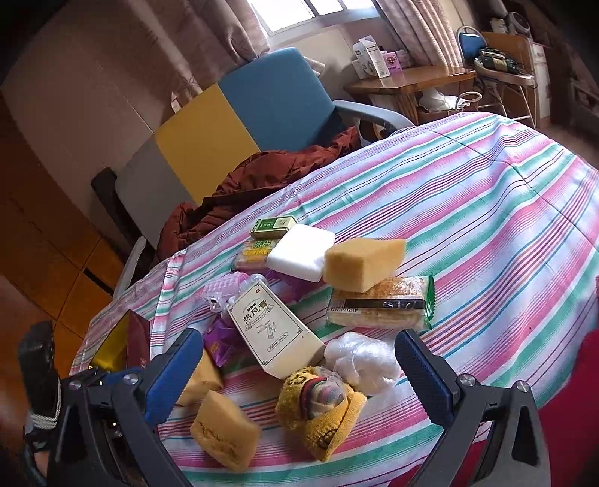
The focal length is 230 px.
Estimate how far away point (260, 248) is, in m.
0.340
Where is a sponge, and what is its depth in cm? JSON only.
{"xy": [356, 264], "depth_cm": 19.5}
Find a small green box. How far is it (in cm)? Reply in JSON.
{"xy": [265, 227], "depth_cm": 35.0}
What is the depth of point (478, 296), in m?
0.166
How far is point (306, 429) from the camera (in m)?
0.138
